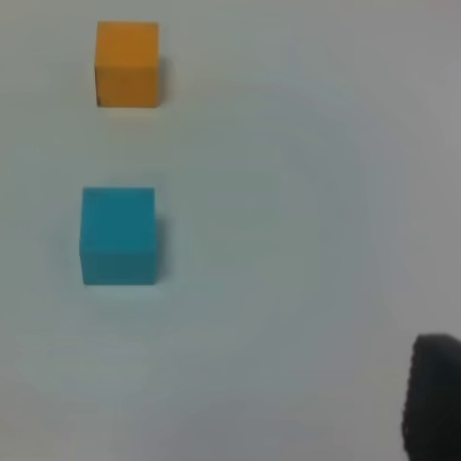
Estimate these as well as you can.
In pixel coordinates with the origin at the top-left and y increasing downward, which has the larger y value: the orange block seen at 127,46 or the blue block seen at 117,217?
the blue block
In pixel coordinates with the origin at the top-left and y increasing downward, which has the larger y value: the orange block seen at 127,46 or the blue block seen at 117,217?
the blue block
